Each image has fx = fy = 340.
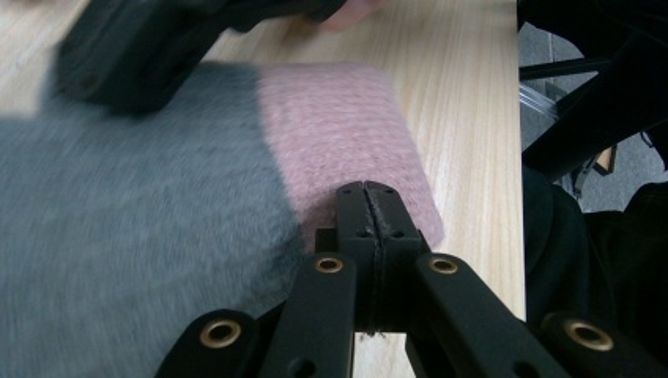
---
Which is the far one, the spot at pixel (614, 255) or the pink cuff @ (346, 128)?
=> spot at pixel (614, 255)
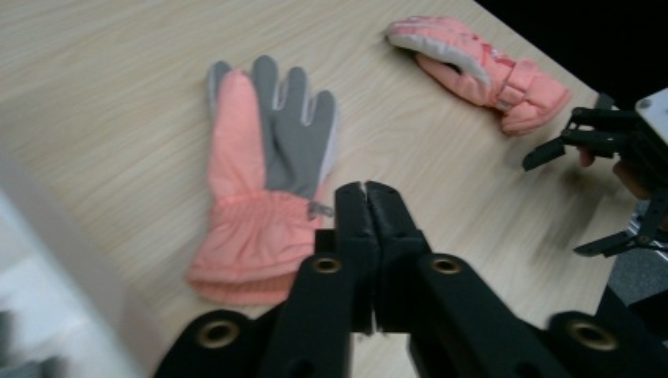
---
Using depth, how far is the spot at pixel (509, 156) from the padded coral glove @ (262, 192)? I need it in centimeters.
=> 27.7
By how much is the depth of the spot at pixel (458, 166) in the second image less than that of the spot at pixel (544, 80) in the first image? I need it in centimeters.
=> 122.2
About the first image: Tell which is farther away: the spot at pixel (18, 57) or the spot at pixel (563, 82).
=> spot at pixel (563, 82)
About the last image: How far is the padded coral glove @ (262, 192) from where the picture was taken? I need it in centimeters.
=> 23.7
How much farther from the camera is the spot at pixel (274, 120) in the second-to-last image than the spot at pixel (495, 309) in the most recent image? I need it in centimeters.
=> 7.1
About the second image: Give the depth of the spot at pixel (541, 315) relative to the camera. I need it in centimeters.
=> 29.1
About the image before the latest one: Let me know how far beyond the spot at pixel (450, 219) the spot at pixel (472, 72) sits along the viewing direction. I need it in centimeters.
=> 4.4
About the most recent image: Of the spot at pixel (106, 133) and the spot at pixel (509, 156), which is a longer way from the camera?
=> spot at pixel (509, 156)
